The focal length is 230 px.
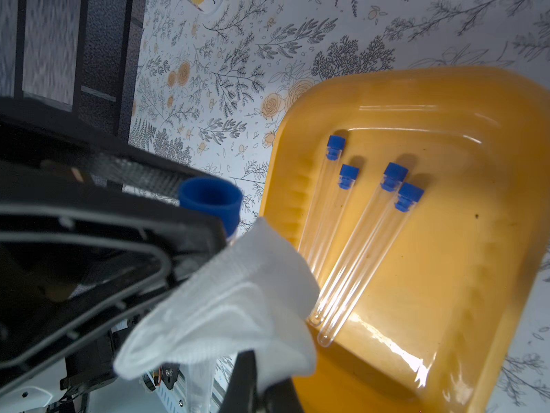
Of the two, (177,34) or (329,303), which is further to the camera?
(177,34)

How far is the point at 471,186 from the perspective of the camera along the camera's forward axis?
17.8 cm

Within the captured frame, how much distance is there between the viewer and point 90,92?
518 mm

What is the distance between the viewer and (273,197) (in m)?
0.210

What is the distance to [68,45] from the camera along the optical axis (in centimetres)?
46.3

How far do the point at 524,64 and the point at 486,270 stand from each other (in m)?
0.131

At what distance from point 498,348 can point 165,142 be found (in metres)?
0.485

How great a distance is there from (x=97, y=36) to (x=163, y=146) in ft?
1.046

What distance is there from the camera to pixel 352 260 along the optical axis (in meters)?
0.225

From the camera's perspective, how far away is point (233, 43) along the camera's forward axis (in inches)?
12.98

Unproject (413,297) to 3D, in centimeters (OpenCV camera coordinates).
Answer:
(11.1, 6.9, 19.7)

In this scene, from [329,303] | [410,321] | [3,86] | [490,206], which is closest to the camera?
[490,206]

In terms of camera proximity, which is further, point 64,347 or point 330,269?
point 330,269

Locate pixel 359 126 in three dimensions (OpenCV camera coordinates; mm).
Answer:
(77, -69, 222)

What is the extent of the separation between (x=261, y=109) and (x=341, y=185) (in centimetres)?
14.5

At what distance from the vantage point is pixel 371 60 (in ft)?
0.730

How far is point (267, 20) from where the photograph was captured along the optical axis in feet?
0.968
